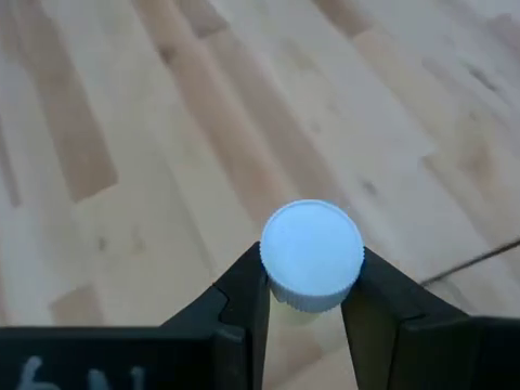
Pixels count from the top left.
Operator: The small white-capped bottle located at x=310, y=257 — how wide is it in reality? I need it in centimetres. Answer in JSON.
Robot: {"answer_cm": 2.5}
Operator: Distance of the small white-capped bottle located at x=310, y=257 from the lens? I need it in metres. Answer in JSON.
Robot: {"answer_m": 0.084}
